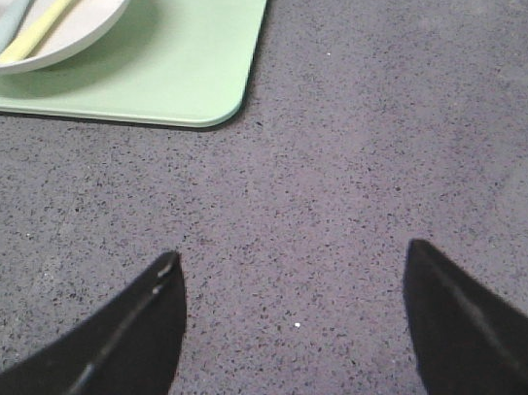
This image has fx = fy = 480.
The left-right offset of the tray at 172,64 with respect to the end effector is 114 mm left.
In the pointing direction, the distance still to close between the jaws and the tray at 172,64 is 347 mm.
